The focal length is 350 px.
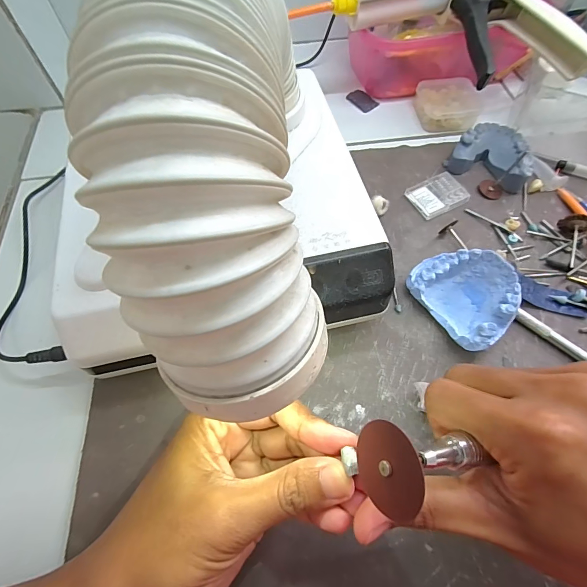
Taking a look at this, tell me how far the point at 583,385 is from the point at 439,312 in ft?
0.394

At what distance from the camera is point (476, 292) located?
24.4cm

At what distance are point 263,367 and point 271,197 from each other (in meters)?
0.050

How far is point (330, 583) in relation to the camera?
0.183 meters

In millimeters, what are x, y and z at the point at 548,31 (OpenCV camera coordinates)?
(220, -226, 299)

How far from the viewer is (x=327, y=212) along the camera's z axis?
21.7cm

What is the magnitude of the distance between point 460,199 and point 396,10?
18.3 centimetres

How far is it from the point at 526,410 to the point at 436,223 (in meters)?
0.197

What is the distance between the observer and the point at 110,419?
0.223m

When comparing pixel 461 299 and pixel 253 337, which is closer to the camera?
pixel 253 337

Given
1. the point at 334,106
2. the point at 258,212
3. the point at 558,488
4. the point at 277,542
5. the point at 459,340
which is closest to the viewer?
the point at 258,212

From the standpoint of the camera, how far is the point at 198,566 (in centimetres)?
13.2

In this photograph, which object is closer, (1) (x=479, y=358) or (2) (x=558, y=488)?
(2) (x=558, y=488)

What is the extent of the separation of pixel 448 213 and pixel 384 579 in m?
0.262

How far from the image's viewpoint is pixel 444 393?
0.500ft

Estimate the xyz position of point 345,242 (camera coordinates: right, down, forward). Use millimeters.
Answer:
(31, -30, 203)

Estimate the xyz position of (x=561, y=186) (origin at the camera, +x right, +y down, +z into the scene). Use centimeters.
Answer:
(23.4, -9.4, 30.2)

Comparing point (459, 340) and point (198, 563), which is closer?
point (198, 563)

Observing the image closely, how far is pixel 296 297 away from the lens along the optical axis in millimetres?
108

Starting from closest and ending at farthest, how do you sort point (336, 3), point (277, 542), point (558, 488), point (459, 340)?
1. point (558, 488)
2. point (277, 542)
3. point (459, 340)
4. point (336, 3)

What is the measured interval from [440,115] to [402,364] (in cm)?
25.4

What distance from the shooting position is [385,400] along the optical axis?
226mm

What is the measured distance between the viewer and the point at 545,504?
0.122 m
